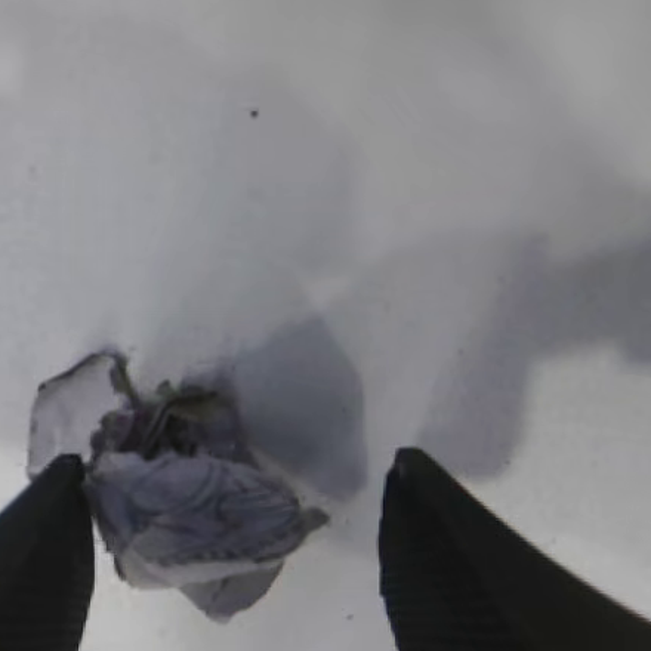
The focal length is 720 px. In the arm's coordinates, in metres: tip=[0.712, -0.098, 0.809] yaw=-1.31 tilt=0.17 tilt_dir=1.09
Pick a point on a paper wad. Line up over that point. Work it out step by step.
Paper wad: at (185, 502)
Going straight down, the gripper lands at: (230, 472)
Gap right in the image ≈ -0.005 m
Gap up in the image ≈ 0.004 m
Image right, in the arm's axes = (cos(yaw), sin(yaw)) = (cos(-1.31), sin(-1.31)) = (0.258, -0.966)
Image up, in the arm's axes = (-sin(yaw), cos(yaw)) = (0.966, 0.258)
Move = gap right × image right + gap up × image up = -0.005 × (0.258, -0.966) + 0.004 × (0.966, 0.258) = (0.003, 0.006) m
Target = tip + move = (0.712, -0.098) + (0.003, 0.006) = (0.715, -0.092) m
Distance to move = √(0.003² + 0.006²) = 0.007 m
Lined up before the move (within 0.02 m)? 0.007 < 0.02, so yes
